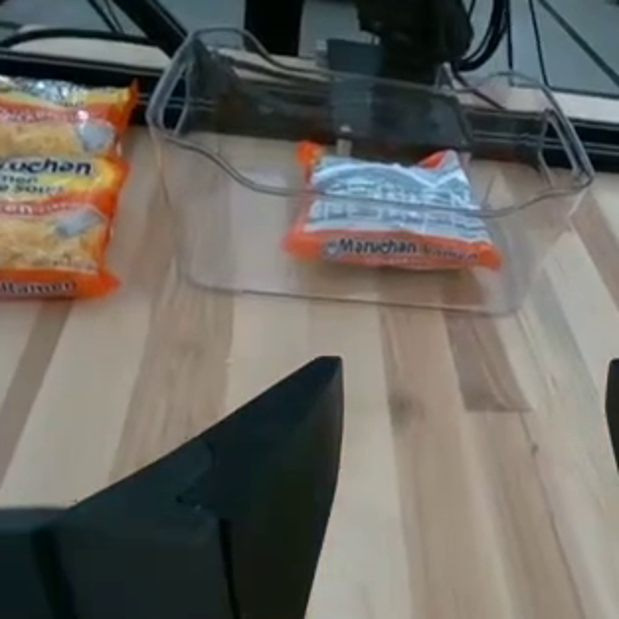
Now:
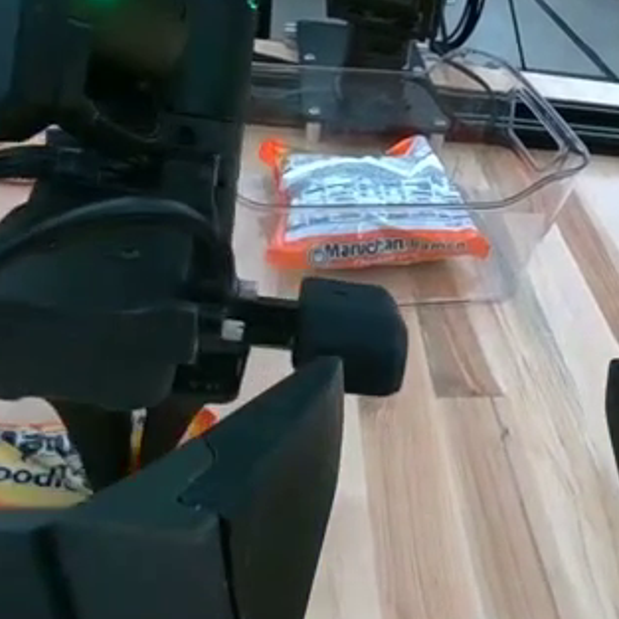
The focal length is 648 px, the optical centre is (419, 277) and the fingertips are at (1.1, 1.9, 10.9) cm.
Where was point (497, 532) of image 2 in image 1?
[528, 552]
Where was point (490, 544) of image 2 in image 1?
[522, 564]
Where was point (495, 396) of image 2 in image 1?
[524, 411]
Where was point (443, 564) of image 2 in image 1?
[475, 581]
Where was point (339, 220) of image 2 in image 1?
[356, 217]
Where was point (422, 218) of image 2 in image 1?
[438, 225]
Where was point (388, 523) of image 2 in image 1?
[421, 538]
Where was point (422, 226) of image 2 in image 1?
[437, 233]
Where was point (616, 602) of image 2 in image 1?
out of view
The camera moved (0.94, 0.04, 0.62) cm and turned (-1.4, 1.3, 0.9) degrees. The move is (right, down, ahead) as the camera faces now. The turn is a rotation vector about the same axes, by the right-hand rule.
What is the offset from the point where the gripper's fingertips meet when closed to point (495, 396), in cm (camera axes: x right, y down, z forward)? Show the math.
In image 1: (524, 411)
Lens distortion: small
Without the rotation = (524, 411) rotated by (1.4, -1.3, -0.9) degrees = (510, 393)
Disparity in x = 510 - 495 = 15 px
Pixels from centre = 510 - 419 = 91 px
Depth = (focal length · move right - pixels from centre · move ahead) / disparity = (648 · 0.94 - 91 · 0.62) / 15 = (609.12 - 56.42) / 15 = 552.7 / 15 = 36.8 cm
Right of the camera = (x - centre x) · depth / focal length = (495 - 419) · 36.8 / 648 = 4.3 cm
Down from the camera = (y - centre y) · depth / focal length = (396 - 277) · 36.8 / 648 = 6.8 cm
From the fingertips = (right, down, depth) - fingertips = (4.3, 6.8, 36.8) - (1.1, 1.9, 10.9) = (3.2, 4.9, 25.9) cm
If I closed now, would that point be between the fingertips? no
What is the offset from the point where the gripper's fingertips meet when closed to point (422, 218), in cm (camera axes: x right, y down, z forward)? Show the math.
In image 1: (438, 225)
Lens distortion: small
Without the rotation = (438, 225) rotated by (1.4, -1.3, -0.9) degrees = (422, 209)
Disparity in y = 209 - 218 = -9 px, too small to triangulate
Estimated depth ≈ 36.5 cm
Right of the camera = (x - centre x) · depth / focal length = (422 - 419) · 36.5 / 648 = 0.2 cm
Down from the camera = (y - centre y) · depth / focal length = (218 - 277) · 36.5 / 648 = -3.3 cm
From the fingertips = (right, down, depth) - fingertips = (0.2, -3.3, 36.5) - (1.1, 1.9, 10.9) = (-0.9, -5.2, 25.6) cm
If I closed now, would that point be between the fingertips? no
